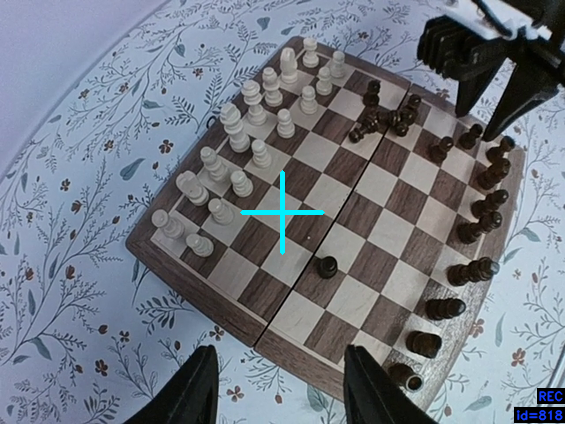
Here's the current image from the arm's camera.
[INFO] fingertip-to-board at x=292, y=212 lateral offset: Right: 0.8cm
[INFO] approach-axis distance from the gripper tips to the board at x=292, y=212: 14.9cm
